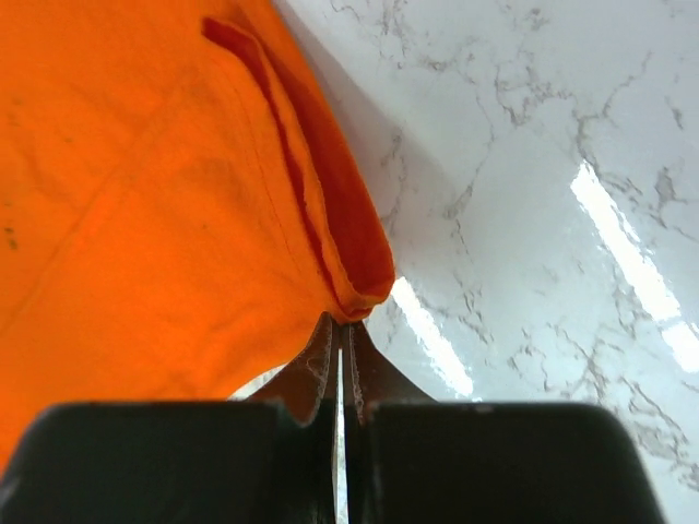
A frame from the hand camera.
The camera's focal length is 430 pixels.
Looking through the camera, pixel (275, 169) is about 6.9 in away.
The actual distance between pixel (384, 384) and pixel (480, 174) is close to 4.0 in.
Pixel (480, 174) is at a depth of 6.2 in.
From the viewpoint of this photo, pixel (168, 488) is 1.2 in away.
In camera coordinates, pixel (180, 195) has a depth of 8.2 in.
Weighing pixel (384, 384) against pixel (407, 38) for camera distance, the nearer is pixel (384, 384).
